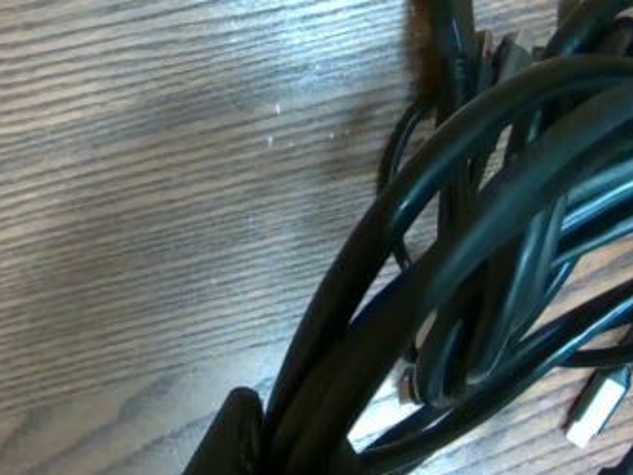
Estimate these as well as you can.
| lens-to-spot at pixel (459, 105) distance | 19cm |
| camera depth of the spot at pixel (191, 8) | 19cm |
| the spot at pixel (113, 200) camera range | 20cm |
